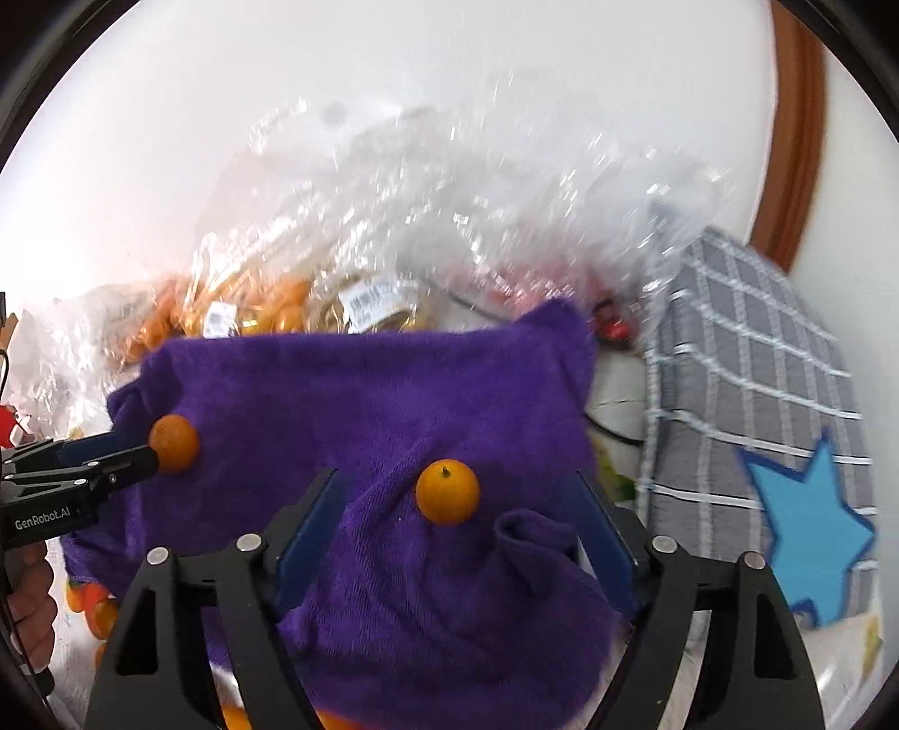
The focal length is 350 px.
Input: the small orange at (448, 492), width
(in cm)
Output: Close to 3.0 cm.
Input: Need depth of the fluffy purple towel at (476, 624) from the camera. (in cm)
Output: I'd estimate 12.8 cm.
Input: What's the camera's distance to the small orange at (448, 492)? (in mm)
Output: Around 152 mm.
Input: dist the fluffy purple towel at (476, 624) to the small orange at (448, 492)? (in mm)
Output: The distance is about 65 mm.
